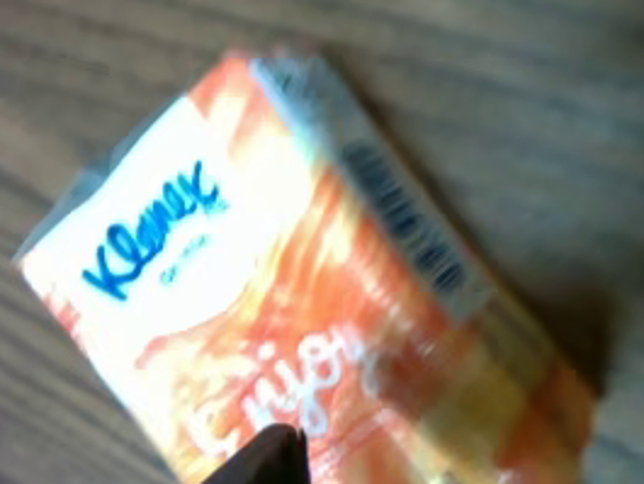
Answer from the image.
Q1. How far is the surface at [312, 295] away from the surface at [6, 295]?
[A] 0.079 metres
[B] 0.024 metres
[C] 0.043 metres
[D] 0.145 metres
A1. A

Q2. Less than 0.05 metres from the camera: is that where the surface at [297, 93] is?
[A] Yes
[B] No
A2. B

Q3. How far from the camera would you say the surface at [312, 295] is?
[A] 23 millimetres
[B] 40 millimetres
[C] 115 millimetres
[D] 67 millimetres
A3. C

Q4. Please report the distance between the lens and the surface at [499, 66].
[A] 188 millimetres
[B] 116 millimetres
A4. B

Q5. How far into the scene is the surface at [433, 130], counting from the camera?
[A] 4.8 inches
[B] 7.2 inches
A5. A

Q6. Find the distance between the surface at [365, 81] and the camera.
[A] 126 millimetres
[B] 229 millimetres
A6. A

